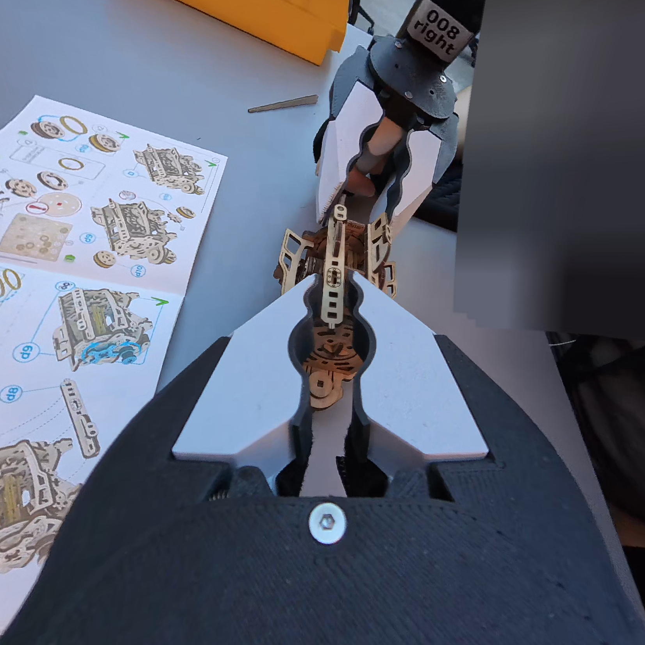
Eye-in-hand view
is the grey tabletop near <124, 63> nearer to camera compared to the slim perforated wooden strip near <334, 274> No
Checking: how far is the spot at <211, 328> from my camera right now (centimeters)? That's 20.4 cm.
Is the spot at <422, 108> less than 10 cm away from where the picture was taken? No
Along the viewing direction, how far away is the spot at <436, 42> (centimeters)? I'd estimate 20.4 cm.
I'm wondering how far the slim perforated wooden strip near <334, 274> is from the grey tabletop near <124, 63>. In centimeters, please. I get 32.7 cm.
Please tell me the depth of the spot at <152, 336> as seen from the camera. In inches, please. The spot at <152, 336> sits about 7.3 in away.
